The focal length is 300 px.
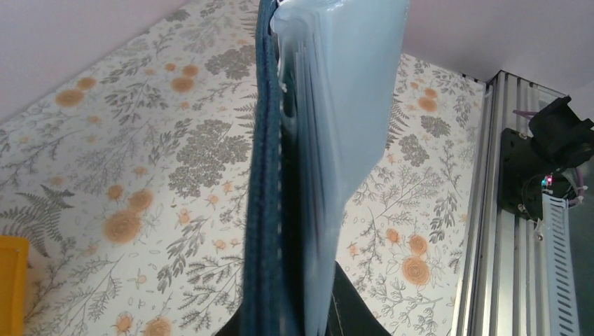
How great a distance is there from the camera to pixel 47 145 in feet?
1.456

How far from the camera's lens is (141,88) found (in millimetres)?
534

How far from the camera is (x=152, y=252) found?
1.257 ft

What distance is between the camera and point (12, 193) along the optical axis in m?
0.398

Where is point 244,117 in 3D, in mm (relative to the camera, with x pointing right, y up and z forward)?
(-94, 88, 532)

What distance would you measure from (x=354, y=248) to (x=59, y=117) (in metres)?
0.499

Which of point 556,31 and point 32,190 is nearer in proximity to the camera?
point 32,190

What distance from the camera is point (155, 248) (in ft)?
1.269

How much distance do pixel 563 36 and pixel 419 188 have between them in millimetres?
495

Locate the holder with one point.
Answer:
(266, 174)

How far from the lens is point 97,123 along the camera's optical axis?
0.478 m

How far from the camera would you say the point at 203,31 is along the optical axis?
0.650m

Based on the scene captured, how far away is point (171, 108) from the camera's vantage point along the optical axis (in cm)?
51.8

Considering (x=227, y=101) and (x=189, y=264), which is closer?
(x=189, y=264)

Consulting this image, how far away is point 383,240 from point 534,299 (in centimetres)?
22.2

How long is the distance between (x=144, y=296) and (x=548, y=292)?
545mm

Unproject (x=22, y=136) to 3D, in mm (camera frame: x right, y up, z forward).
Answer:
(-412, 46, 447)
